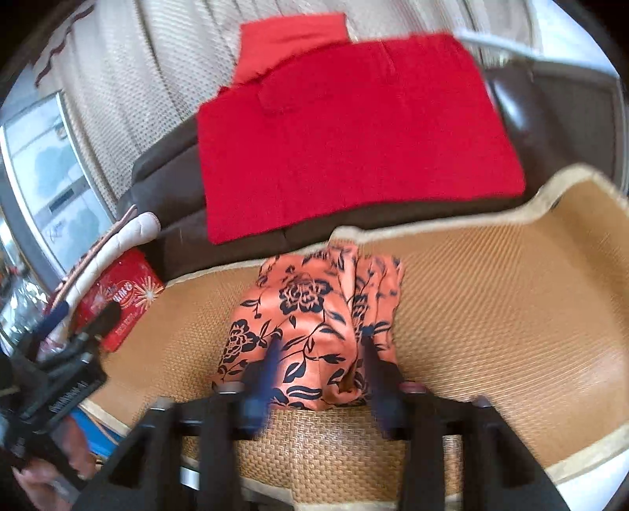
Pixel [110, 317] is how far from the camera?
Around 51.7 cm.
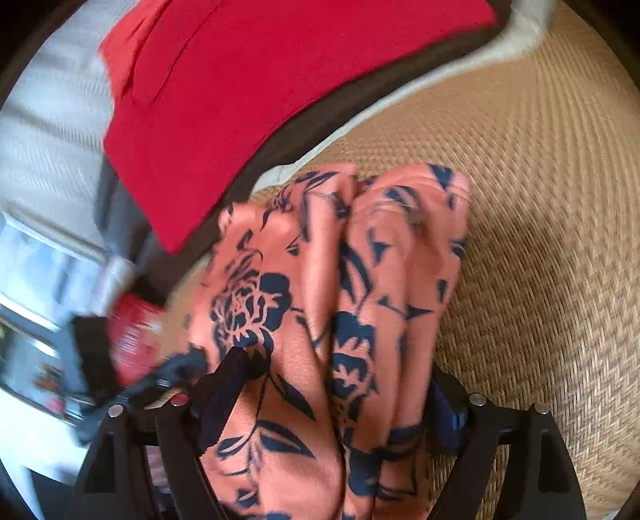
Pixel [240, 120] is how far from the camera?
Around 32.8 cm.
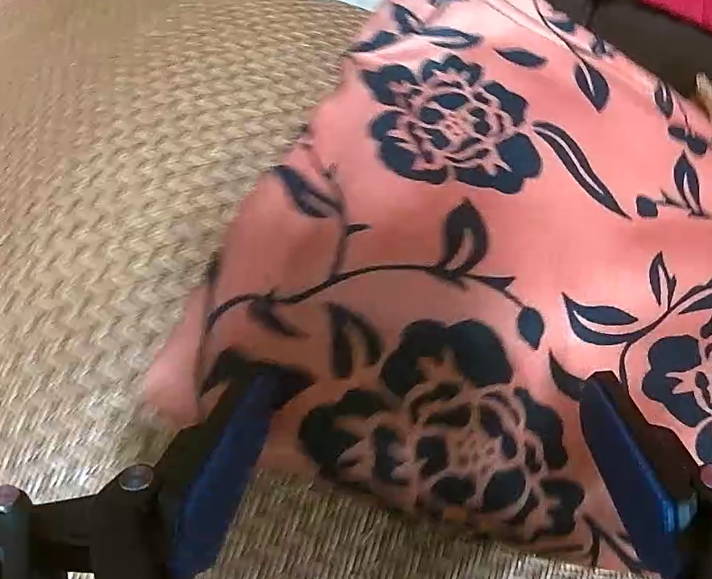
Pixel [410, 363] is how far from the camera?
Around 13.0 cm.
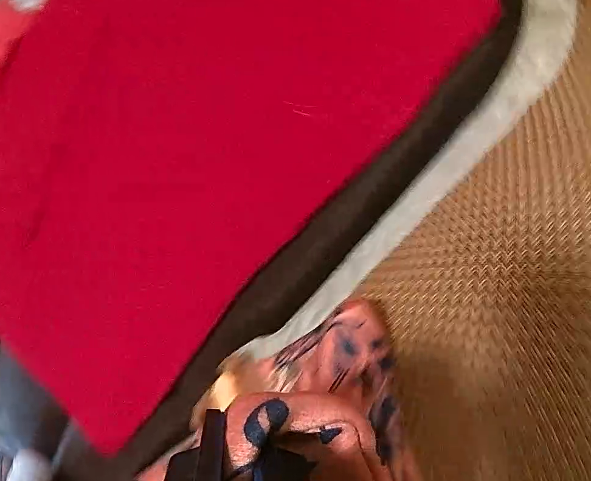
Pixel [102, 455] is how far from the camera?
Around 51.2 cm.
